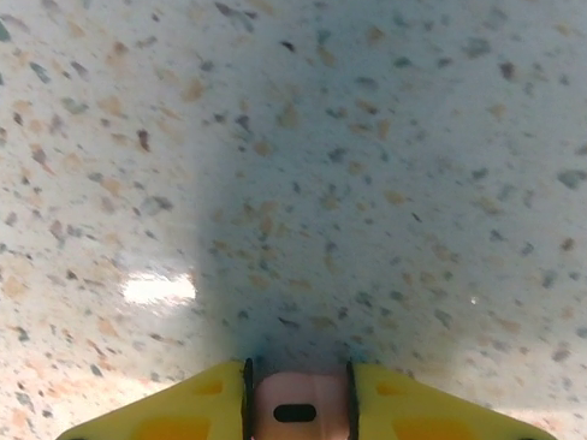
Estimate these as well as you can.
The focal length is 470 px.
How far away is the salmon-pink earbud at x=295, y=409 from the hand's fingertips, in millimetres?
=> 11 millimetres
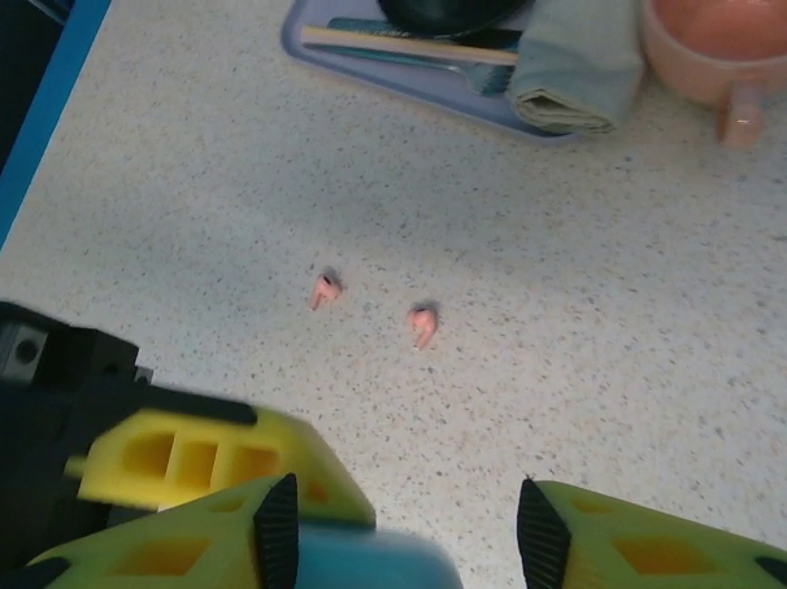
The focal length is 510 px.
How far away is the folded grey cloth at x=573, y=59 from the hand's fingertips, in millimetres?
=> 346 millimetres
